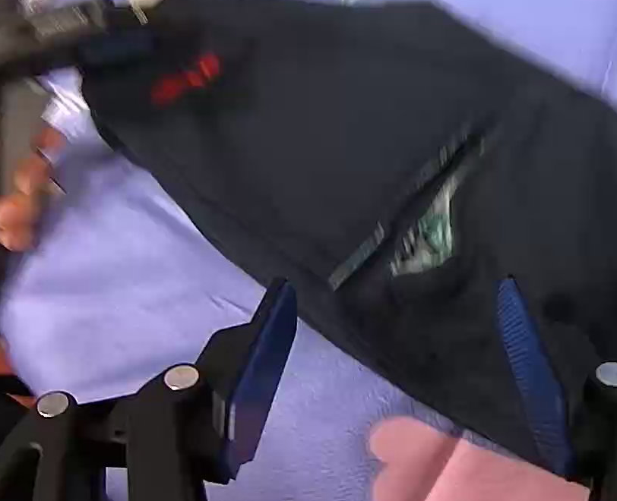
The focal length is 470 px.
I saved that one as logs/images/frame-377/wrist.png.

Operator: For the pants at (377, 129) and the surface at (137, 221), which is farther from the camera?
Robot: surface at (137, 221)
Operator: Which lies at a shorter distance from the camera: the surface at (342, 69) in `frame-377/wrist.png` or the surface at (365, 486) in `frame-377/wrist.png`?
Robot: surface at (365, 486) in `frame-377/wrist.png`
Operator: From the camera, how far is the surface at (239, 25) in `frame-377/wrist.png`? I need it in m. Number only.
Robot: 0.294
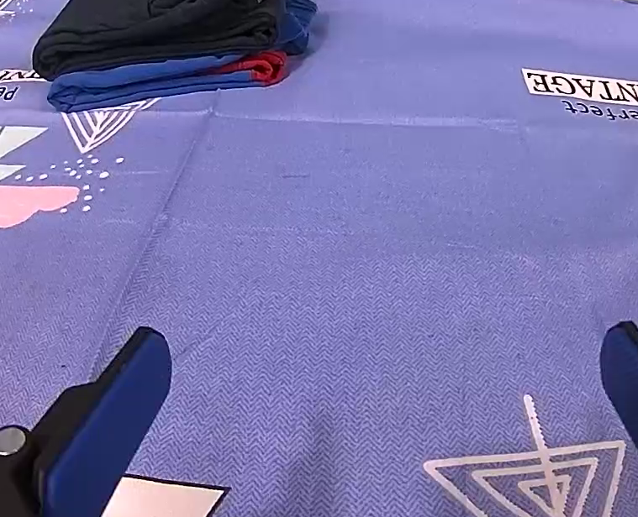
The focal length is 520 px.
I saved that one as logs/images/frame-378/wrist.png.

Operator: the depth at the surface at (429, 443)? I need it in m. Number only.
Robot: 0.196
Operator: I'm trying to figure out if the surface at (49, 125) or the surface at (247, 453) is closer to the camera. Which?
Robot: surface at (247, 453)
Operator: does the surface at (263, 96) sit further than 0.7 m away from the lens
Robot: No.
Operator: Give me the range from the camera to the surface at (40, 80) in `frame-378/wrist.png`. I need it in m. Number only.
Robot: 0.429
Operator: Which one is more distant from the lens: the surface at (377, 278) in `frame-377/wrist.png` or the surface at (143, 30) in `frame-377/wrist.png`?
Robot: surface at (143, 30) in `frame-377/wrist.png`
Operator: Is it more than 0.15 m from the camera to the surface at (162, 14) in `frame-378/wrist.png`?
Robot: Yes.
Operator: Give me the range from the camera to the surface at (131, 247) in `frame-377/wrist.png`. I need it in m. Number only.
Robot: 0.271
